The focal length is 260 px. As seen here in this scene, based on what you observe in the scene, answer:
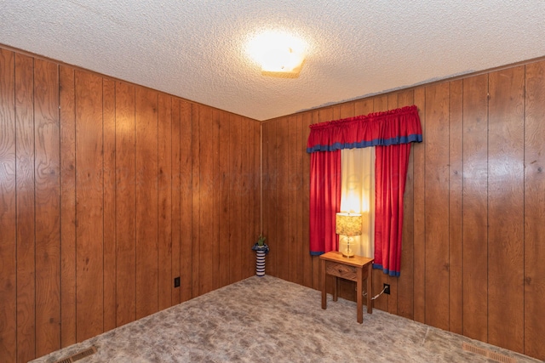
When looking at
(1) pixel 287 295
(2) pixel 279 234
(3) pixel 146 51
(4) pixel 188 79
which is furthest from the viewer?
(2) pixel 279 234

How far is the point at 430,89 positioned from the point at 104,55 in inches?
118

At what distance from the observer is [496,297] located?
2277mm

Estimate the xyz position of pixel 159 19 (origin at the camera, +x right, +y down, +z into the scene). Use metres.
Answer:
(-0.71, -1.01, 1.62)

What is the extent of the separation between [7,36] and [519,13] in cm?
334

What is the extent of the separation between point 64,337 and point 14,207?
3.87ft

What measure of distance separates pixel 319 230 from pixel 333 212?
0.33 m

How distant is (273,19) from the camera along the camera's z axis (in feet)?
5.32

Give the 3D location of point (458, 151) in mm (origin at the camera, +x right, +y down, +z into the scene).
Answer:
(1770, -284, 2465)

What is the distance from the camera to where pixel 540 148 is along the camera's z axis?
2.11 meters

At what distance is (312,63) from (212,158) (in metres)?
1.83

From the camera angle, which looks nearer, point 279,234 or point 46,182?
point 46,182

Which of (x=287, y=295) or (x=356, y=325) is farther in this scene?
(x=287, y=295)

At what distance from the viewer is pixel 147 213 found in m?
2.79

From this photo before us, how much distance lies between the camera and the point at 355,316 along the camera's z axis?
9.09 ft

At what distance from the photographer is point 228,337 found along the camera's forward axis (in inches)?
94.0

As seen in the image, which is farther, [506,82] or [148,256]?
[148,256]

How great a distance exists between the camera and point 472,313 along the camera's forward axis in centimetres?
238

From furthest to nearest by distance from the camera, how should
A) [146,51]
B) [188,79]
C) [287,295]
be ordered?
[287,295], [188,79], [146,51]

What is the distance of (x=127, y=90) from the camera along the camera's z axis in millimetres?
2625

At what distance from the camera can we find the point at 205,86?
8.89 feet

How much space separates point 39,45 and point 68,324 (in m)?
2.27

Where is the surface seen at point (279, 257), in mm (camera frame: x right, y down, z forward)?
(109, 1144, 3910)
